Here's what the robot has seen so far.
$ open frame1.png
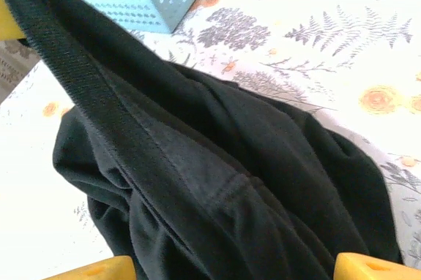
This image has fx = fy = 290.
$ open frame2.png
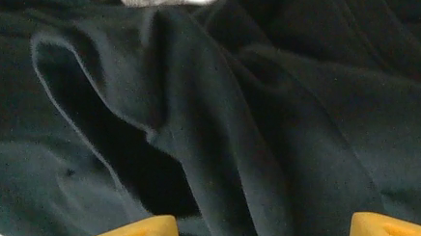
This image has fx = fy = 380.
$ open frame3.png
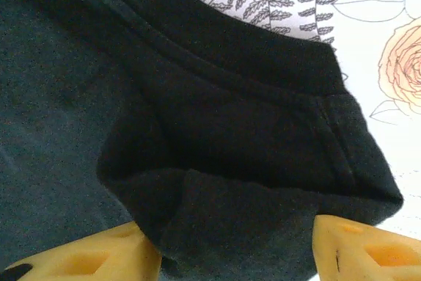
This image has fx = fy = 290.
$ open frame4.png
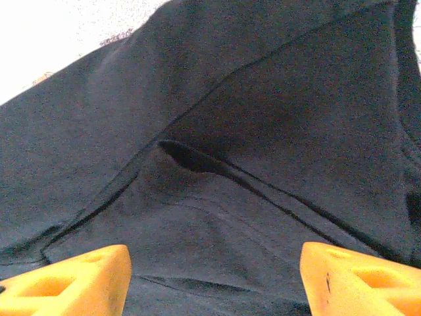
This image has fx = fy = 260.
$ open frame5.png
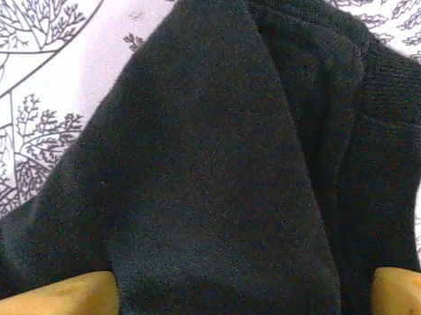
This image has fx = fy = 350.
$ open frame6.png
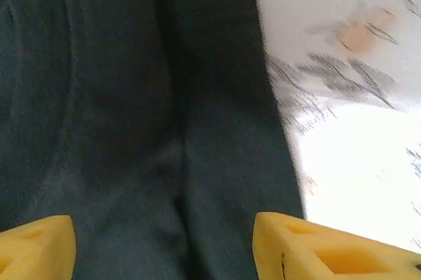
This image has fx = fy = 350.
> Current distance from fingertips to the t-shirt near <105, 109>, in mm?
about 50 millimeters
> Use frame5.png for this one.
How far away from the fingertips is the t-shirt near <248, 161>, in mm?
about 35 millimeters
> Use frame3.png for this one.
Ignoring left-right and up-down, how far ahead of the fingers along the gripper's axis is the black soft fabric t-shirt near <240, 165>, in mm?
about 26 millimeters
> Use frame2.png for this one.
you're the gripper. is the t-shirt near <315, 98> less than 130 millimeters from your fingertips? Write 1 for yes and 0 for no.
1
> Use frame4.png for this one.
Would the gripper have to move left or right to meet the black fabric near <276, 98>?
right
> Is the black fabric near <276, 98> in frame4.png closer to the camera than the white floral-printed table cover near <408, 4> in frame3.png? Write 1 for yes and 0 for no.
0
